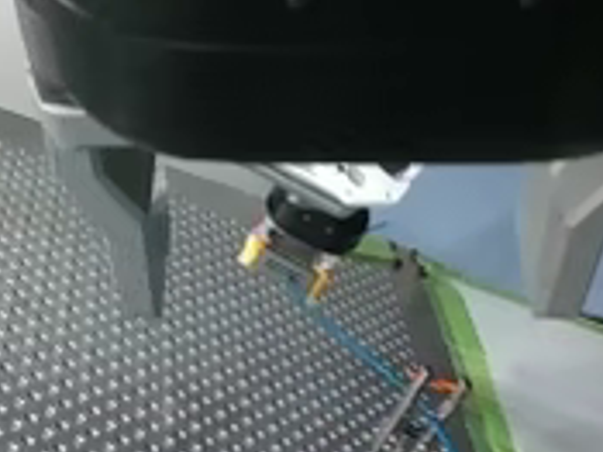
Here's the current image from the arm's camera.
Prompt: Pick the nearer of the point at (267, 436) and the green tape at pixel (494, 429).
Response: The point at (267, 436)

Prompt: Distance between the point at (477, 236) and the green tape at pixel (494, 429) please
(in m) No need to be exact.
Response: 0.33 m

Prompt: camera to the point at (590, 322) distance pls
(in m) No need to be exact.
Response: 1.15 m

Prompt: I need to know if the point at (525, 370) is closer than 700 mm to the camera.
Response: No

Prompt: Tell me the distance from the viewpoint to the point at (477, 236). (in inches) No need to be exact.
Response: 46 in

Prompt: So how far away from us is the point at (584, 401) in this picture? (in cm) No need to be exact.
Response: 99 cm

